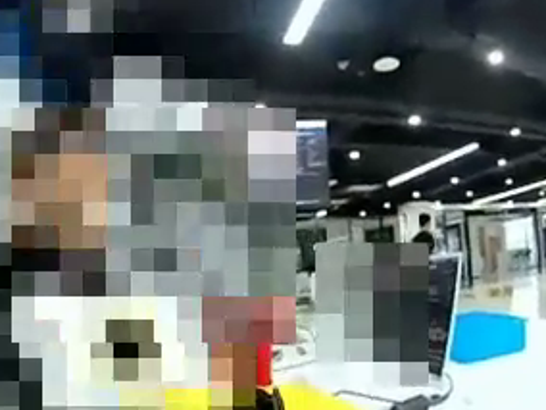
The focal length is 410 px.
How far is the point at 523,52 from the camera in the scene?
11.488 ft

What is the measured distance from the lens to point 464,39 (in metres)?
3.401

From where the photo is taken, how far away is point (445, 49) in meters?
3.578

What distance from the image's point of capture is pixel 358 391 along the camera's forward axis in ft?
2.490

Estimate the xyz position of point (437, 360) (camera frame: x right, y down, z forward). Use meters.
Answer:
(0.308, 0.293, 0.676)

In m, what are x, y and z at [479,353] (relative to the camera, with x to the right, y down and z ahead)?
(0.515, 0.372, 0.870)

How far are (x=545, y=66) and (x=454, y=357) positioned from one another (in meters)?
4.331

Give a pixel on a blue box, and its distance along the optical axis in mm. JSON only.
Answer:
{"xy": [496, 337], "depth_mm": 889}

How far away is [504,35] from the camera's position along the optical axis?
10.732 ft

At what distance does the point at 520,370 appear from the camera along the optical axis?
71.0 cm

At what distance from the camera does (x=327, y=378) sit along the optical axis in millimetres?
882

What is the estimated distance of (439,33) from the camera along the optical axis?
336.2 cm

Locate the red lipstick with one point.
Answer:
(264, 364)
